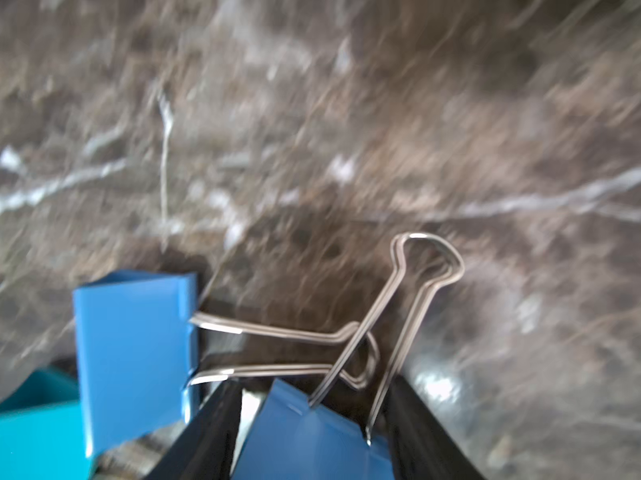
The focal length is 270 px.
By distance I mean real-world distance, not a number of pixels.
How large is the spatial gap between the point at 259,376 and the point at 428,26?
0.105 meters

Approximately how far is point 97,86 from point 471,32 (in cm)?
10.4

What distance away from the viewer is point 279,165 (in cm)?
7.7

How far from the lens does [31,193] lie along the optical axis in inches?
3.16

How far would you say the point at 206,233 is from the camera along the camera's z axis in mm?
80

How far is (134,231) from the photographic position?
0.081m

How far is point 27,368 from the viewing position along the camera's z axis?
8.8cm

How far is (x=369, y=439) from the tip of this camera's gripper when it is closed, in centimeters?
2.3

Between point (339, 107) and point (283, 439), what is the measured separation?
8.7 cm

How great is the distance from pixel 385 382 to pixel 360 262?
1.43 inches

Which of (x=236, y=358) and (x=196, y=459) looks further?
(x=236, y=358)

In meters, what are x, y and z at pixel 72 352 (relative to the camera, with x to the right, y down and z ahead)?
(-0.084, 0.035, 0.087)

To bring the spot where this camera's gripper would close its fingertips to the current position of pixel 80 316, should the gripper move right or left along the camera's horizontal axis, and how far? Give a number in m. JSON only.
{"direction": "left", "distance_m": 0.055}

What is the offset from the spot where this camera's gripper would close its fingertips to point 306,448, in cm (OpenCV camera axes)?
(0.0, 0.4, -2.0)

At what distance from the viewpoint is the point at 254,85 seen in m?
0.075

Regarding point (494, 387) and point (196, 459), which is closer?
point (196, 459)

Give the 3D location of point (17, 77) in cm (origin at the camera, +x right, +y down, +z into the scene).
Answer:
(-9.0, -4.5, 7.6)

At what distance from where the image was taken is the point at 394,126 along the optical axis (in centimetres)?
7.5

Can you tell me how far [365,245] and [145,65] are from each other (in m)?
0.079

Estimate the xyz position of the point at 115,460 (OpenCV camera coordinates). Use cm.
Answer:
(-7.2, 7.3, 9.2)

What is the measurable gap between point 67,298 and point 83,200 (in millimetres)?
31

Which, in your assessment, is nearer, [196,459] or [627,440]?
[196,459]

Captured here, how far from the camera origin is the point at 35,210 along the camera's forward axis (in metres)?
0.081

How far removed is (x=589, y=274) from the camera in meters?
0.079
